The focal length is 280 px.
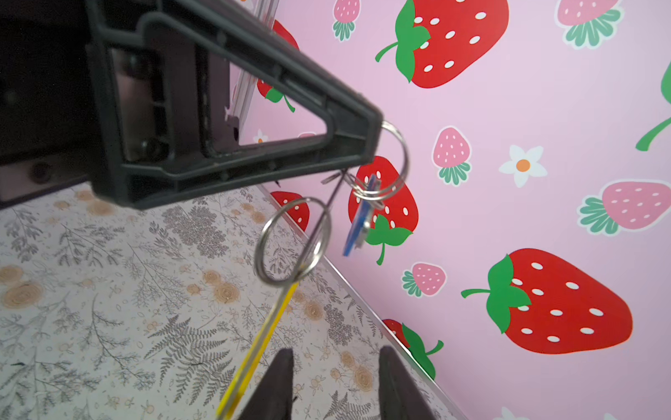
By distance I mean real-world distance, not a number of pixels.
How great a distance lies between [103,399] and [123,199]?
0.406 metres

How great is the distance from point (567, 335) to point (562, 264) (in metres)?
0.111

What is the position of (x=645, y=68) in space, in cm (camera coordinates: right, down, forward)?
(39.6, -16.9, 35.4)

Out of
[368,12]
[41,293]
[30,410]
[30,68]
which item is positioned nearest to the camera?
[30,68]

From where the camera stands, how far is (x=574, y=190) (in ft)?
1.368

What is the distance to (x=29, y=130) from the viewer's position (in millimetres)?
70

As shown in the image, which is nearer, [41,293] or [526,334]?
[41,293]

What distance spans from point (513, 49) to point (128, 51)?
525 millimetres

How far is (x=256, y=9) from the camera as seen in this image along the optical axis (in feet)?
2.212

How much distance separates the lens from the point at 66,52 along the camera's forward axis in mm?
69

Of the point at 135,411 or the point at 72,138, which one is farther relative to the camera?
the point at 135,411

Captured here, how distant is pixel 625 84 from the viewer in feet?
1.204

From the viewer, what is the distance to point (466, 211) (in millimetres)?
514

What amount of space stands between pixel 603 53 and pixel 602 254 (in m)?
0.262

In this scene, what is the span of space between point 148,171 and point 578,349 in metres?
0.613

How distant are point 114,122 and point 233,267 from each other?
0.525 metres

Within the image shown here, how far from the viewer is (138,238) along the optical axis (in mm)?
518

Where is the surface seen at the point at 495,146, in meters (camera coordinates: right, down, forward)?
(0.269, -0.100, 0.469)

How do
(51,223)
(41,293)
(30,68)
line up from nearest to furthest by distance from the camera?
1. (30,68)
2. (41,293)
3. (51,223)

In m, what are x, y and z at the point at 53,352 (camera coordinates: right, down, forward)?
(-0.357, 0.169, 0.357)

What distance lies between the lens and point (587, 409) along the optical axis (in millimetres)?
453

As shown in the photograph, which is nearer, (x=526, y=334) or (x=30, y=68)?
(x=30, y=68)

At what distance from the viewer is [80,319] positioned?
1.291ft
